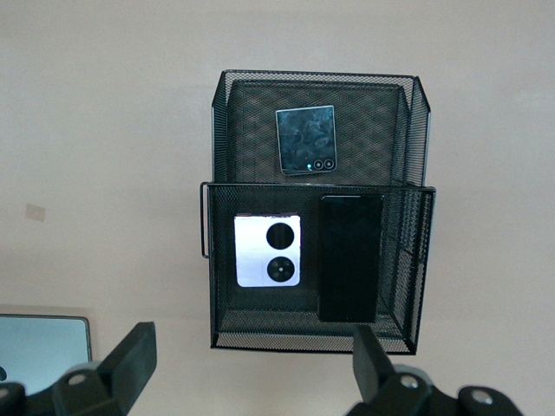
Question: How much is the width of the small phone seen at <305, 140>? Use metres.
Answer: 0.073 m.

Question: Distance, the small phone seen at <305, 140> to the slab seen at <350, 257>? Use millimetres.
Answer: 154 mm.

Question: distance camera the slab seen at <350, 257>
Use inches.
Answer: 15.7 in.

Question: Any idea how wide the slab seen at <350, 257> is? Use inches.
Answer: 2.9 in.

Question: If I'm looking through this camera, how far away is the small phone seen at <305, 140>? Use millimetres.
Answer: 422 mm.

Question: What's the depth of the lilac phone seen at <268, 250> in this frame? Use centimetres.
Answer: 38.5 cm.

